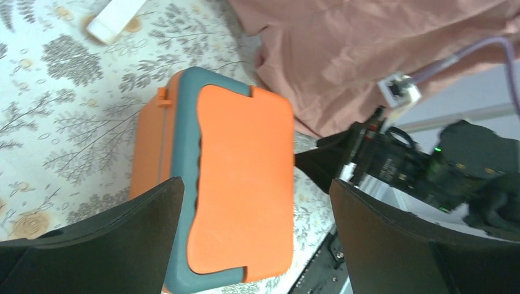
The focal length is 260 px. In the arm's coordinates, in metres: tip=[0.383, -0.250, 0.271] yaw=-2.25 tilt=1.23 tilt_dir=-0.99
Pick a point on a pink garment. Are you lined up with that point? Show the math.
Pink garment: pixel (340, 42)
Where the gripper would land if lowered straight down: (130, 199)
Offset right in the image ≈ 0.209 m
Offset up in the image ≈ 0.225 m
Image right, in the arm's axes = (cos(yaw), sin(yaw)) = (cos(-2.25), sin(-2.25)) = (-0.628, -0.778)
Image up, in the arm's axes = (-sin(yaw), cos(yaw)) = (0.778, -0.628)
Move = offset right × image right + offset up × image up = 0.209 × (-0.628, -0.778) + 0.225 × (0.778, -0.628) = (0.044, -0.304) m
New position = tip + move = (0.383, -0.250) + (0.044, -0.304) = (0.427, -0.554) m
Length of the move = √(0.044² + (-0.304)²) = 0.307 m
Lined up (within 0.02 m)? 0.307 ≥ 0.02, so no
